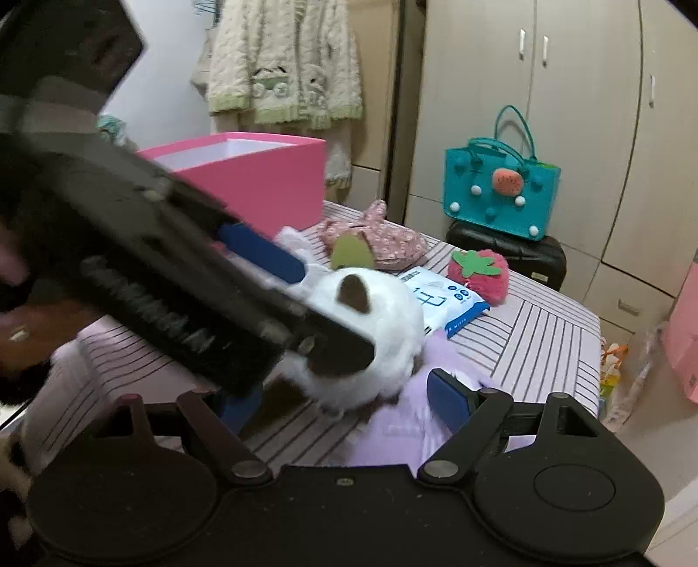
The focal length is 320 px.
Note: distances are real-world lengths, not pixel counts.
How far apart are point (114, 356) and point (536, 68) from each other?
110.6 cm

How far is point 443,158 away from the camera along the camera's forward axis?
0.940 meters

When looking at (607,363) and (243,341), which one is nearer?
(243,341)

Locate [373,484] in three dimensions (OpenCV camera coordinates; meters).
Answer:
(0.006, 0.034, 0.054)

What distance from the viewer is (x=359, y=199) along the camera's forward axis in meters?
1.323

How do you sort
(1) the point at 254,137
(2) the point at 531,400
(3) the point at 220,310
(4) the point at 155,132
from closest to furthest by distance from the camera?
1. (3) the point at 220,310
2. (2) the point at 531,400
3. (1) the point at 254,137
4. (4) the point at 155,132

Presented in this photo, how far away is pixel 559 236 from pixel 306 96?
92.8 cm

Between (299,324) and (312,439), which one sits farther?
(312,439)

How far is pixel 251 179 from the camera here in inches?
11.46

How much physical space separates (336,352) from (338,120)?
1.194 meters

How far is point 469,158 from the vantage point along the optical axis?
730 mm

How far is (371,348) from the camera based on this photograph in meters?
0.125

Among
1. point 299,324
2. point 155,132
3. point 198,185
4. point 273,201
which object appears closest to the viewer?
point 299,324

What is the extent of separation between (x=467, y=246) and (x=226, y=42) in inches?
35.92

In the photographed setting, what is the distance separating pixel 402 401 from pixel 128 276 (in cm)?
13.9

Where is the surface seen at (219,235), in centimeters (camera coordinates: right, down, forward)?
(-6.7, -3.6, 16.4)

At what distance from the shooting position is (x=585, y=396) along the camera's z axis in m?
0.197

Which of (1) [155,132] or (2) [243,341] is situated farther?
(1) [155,132]

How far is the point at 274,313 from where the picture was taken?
0.086 metres

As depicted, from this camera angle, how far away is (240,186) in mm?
283

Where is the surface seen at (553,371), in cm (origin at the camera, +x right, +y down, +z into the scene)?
(16.9, 5.5, 22.0)

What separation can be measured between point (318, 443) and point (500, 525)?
0.141 meters

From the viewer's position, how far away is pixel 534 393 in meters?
0.202
